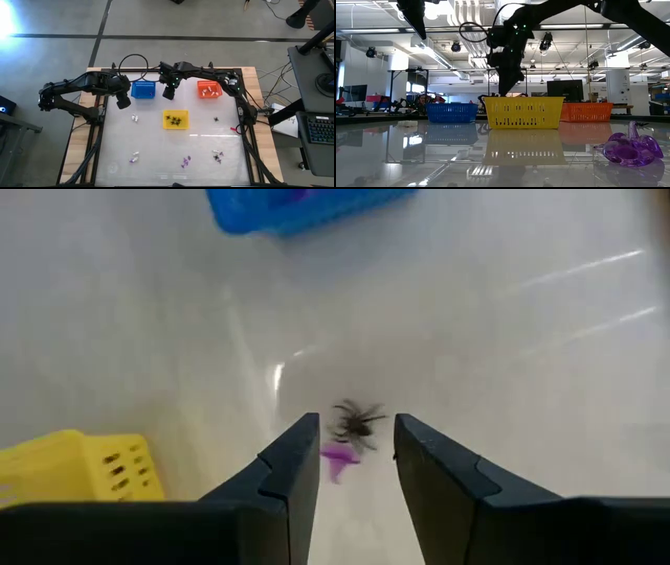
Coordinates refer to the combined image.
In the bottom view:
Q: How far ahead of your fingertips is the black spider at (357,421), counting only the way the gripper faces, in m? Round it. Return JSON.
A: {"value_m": 0.08}
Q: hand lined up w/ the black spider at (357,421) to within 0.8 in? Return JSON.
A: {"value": false}
